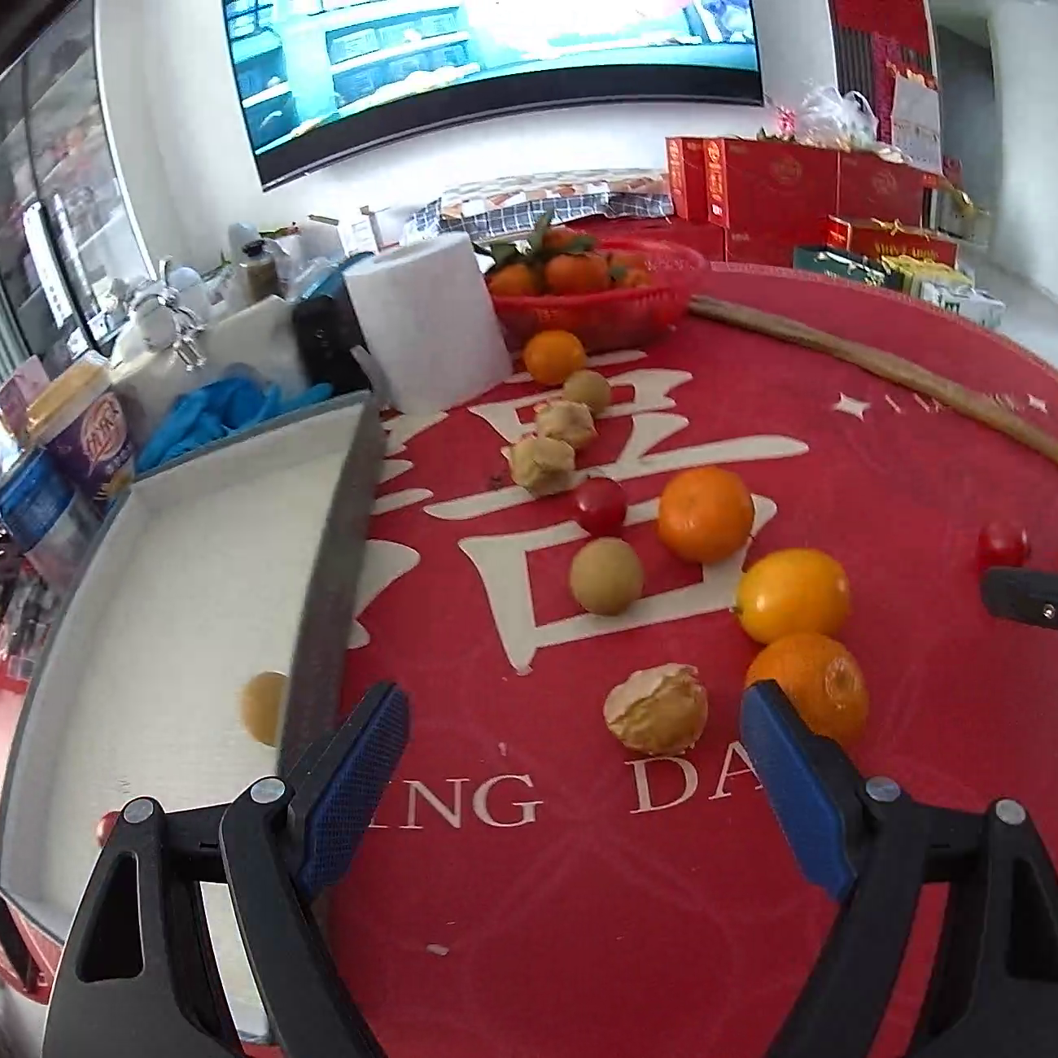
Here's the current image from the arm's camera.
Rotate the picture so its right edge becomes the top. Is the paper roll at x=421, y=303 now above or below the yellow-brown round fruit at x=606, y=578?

below

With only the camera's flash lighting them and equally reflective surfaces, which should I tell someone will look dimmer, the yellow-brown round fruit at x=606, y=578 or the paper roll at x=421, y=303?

the paper roll

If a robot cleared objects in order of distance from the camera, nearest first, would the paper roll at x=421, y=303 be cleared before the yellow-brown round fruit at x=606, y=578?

no

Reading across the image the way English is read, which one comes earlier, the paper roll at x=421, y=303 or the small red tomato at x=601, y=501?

the paper roll

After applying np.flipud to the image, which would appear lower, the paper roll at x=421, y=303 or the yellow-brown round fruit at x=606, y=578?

the paper roll

